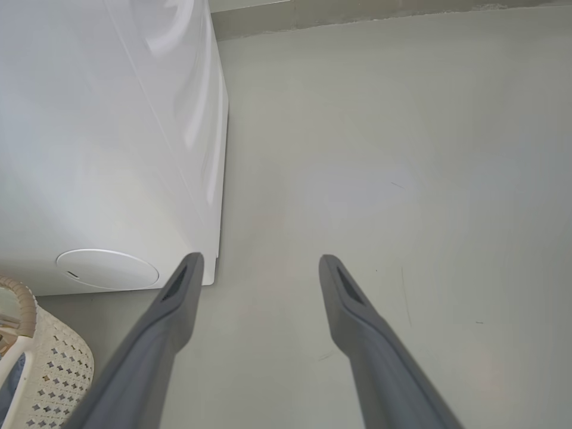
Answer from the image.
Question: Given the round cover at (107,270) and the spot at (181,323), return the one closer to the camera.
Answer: the spot at (181,323)

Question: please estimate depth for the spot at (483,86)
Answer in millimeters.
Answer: about 554 millimeters

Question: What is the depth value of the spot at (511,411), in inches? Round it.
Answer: about 10 inches

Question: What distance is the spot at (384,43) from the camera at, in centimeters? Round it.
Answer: about 67 centimeters

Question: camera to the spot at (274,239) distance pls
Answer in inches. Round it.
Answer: about 15 inches

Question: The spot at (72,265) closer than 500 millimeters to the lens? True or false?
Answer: true

